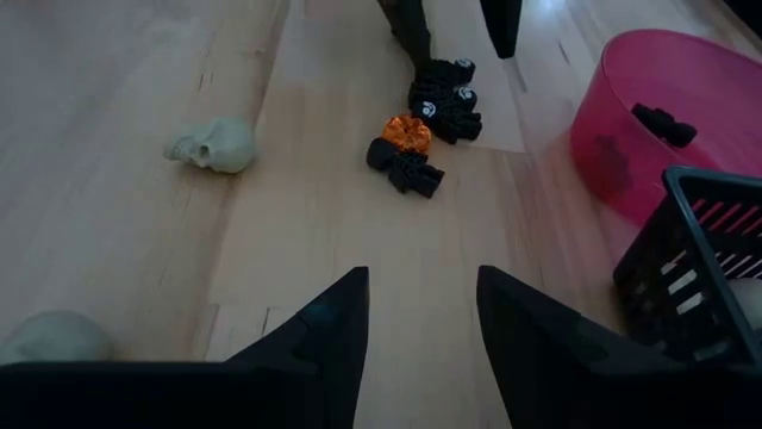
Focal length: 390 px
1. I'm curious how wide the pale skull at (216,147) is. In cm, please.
1.8 centimeters
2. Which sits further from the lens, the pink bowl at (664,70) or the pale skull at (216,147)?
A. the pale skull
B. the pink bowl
B
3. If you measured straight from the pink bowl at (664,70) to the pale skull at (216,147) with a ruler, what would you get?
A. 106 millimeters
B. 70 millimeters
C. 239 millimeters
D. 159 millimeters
C
